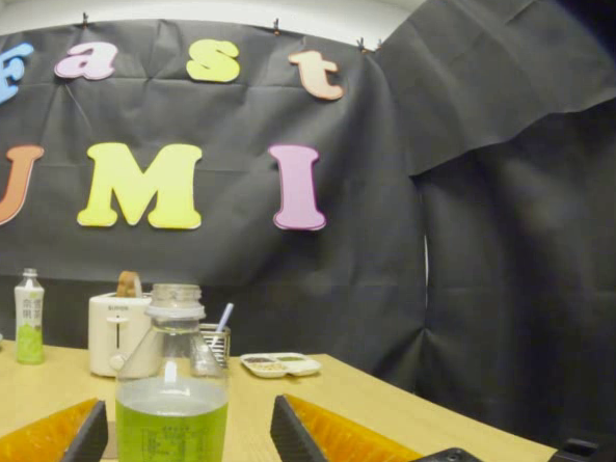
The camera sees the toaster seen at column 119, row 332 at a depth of 48.4 cm.
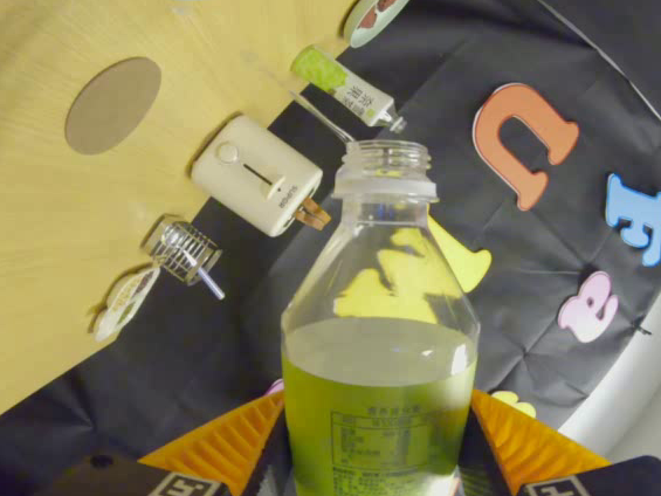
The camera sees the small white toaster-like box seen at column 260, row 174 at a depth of 54.5 cm.
